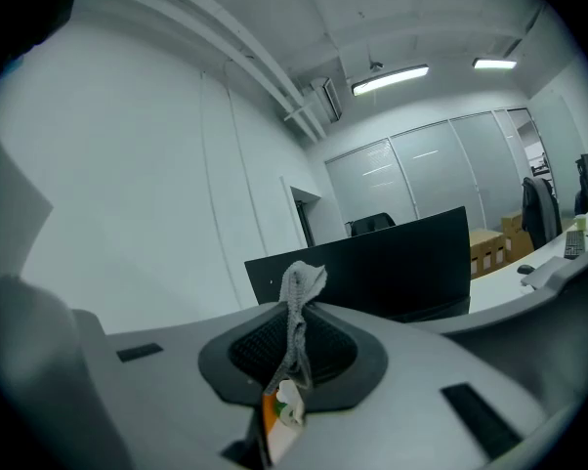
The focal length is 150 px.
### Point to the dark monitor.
399,257

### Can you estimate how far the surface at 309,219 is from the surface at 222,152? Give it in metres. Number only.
2.038

